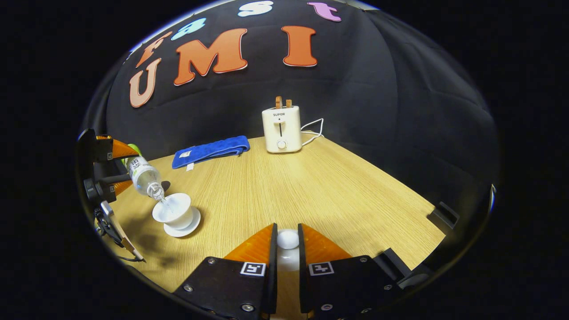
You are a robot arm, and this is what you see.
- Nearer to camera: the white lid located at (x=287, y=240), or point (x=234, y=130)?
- The white lid located at (x=287, y=240) is nearer.
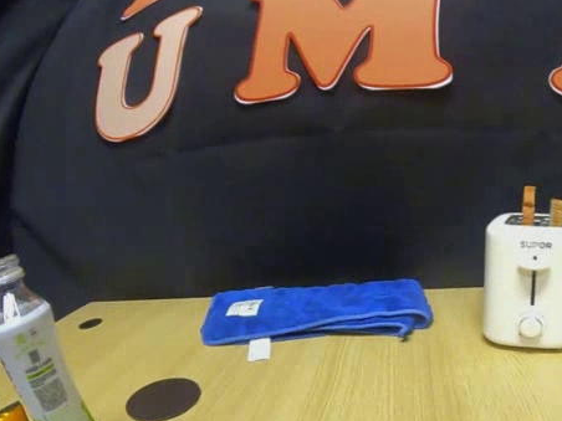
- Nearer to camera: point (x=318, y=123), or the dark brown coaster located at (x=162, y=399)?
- The dark brown coaster located at (x=162, y=399) is nearer.
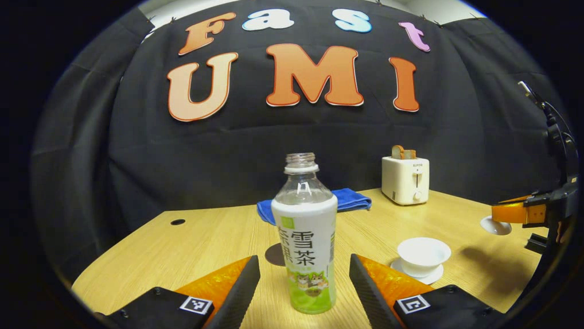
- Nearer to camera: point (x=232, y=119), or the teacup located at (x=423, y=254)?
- The teacup located at (x=423, y=254) is nearer.
